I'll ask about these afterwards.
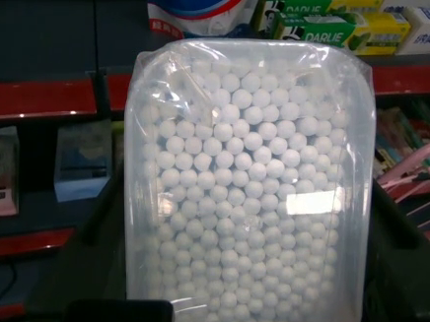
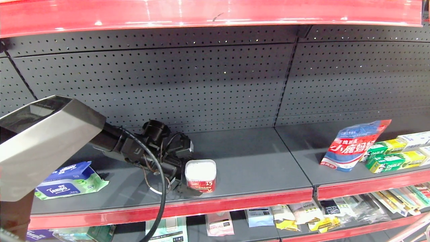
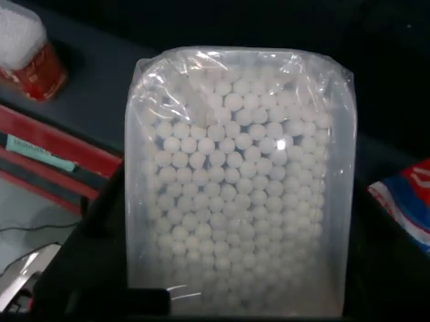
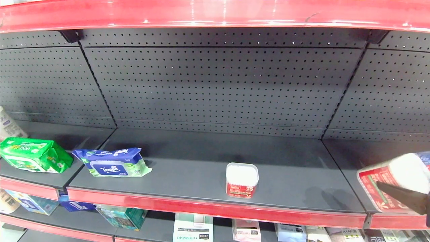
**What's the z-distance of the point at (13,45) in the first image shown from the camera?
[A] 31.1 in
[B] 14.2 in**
B

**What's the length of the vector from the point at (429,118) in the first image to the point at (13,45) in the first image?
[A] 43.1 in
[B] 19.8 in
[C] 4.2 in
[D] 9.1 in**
A

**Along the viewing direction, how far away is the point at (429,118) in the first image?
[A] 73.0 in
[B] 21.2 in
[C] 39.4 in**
C

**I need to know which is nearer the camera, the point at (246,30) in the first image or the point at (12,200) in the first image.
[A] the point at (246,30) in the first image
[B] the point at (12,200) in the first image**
A

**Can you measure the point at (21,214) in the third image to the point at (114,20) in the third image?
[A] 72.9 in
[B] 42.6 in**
B

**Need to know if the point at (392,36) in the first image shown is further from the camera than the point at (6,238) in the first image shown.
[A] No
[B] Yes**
A

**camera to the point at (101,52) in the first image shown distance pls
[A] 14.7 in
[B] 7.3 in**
A

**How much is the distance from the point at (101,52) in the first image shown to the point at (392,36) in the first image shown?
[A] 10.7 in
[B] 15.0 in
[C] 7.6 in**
B

